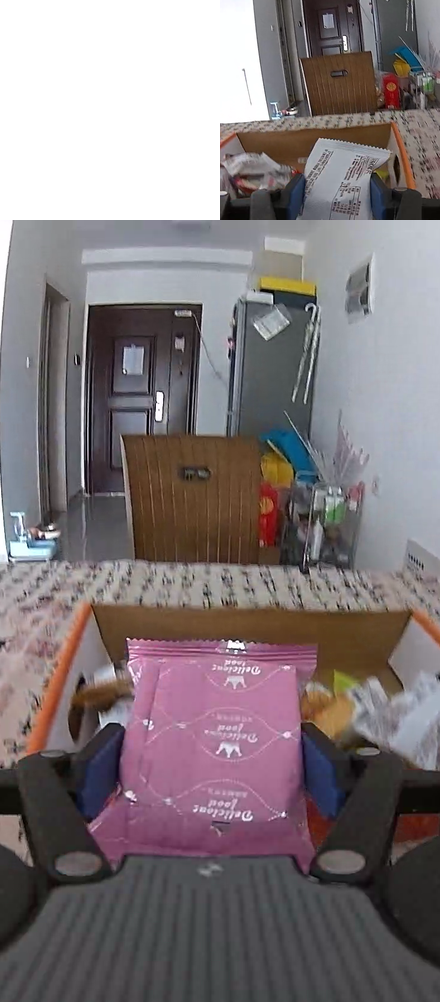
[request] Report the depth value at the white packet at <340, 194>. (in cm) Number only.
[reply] 12.2
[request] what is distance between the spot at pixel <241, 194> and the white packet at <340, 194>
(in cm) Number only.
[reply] 20.8
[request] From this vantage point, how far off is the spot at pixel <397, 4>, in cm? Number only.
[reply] 272.6
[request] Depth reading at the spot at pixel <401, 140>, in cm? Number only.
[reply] 33.3
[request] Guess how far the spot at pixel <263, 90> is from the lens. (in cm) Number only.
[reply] 285.6
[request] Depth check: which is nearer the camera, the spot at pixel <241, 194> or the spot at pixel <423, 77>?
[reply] spot at pixel <241, 194>
